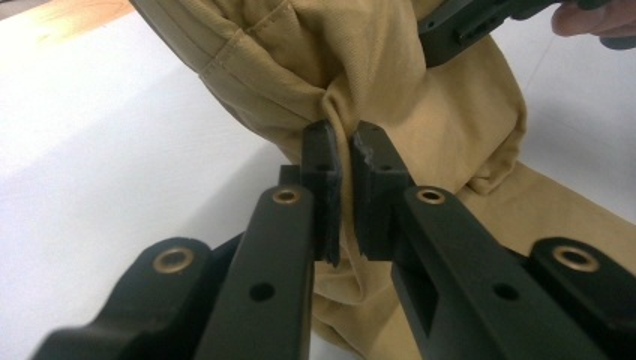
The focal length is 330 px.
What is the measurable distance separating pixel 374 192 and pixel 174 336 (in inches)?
2.04

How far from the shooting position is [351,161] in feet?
0.317

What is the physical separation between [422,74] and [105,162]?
184 millimetres

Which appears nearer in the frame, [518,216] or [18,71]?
[518,216]

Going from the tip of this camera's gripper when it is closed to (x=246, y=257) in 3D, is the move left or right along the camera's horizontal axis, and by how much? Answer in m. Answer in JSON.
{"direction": "left", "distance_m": 0.017}

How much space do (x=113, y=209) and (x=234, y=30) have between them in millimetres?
140

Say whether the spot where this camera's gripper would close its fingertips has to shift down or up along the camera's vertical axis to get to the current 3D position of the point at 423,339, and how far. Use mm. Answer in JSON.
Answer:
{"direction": "down", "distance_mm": 38}

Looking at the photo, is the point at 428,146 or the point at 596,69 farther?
the point at 596,69

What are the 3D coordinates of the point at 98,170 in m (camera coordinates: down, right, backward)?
(-0.006, -0.130, -0.191)

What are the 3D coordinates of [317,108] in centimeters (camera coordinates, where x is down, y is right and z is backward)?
(-2.2, 0.0, -10.2)

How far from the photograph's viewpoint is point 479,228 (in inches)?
2.52

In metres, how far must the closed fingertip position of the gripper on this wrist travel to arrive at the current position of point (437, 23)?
0.074

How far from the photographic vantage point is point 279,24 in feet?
0.299

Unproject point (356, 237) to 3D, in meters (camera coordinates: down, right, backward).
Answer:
(0.017, 0.011, -0.095)

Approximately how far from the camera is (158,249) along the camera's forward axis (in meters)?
0.063

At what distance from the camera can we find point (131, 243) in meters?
0.169

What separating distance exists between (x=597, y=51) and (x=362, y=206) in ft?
1.142

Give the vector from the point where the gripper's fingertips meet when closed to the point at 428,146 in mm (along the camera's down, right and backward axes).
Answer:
(-9, 39, -21)

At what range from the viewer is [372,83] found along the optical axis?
0.104 meters

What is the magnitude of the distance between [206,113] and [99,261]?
0.361ft

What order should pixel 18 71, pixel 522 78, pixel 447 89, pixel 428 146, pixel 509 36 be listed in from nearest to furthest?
pixel 428 146, pixel 447 89, pixel 18 71, pixel 522 78, pixel 509 36

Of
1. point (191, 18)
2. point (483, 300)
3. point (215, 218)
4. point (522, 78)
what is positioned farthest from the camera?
point (522, 78)

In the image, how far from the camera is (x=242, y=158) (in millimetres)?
204

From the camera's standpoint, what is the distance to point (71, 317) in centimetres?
14.8

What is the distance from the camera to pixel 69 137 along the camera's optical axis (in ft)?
0.662

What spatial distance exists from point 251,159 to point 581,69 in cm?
29.5

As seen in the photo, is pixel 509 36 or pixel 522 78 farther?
pixel 509 36
